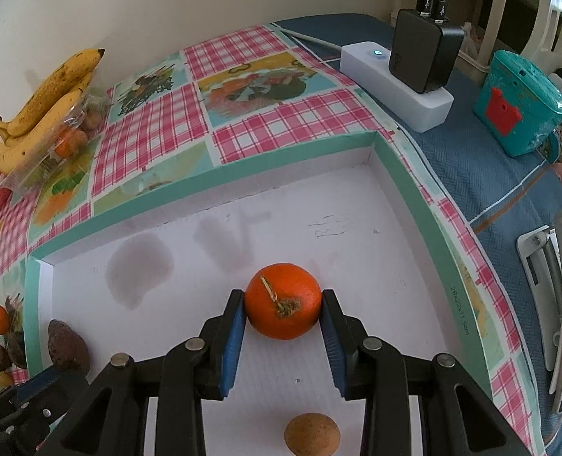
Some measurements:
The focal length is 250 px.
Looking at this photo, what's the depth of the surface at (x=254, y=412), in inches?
4.2
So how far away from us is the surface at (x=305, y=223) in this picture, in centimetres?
14.7
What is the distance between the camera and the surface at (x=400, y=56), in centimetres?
14.7
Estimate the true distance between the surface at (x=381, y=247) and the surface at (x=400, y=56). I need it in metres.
0.151
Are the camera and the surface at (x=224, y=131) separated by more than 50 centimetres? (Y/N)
N
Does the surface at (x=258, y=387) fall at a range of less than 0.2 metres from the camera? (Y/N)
Y
